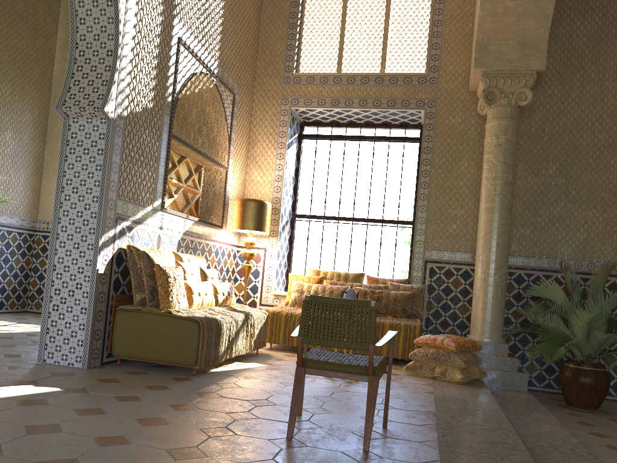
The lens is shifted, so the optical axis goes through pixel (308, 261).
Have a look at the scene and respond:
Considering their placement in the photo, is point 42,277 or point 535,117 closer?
point 535,117

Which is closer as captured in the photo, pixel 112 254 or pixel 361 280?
pixel 112 254

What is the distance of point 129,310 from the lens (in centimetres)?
686

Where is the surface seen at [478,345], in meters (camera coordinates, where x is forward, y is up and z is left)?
(8.42, -1.33, -2.69)

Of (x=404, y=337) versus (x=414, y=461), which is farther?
(x=404, y=337)

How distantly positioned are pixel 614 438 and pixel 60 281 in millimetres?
7396

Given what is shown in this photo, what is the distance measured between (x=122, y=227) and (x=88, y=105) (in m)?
1.57

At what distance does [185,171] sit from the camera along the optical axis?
9.40m

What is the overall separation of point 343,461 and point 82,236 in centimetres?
443

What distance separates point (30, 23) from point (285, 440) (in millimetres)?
11784

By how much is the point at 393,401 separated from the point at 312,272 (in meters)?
4.91

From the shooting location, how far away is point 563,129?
10196mm

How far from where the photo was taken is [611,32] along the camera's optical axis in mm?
10111

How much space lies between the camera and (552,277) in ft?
33.1

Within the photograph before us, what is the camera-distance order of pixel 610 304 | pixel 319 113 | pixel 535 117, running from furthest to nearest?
pixel 319 113, pixel 535 117, pixel 610 304

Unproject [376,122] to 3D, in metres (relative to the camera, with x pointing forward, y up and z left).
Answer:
(11.89, 3.09, -1.52)

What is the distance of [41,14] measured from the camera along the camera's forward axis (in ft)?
40.1

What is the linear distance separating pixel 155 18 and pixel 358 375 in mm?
5846

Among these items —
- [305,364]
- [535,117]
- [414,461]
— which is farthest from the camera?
[535,117]

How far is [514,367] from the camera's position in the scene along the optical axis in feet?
29.8

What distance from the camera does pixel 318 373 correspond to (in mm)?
4632

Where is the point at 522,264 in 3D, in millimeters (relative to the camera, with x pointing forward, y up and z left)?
(10219, -58, -4091)

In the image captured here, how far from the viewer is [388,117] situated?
1148 cm
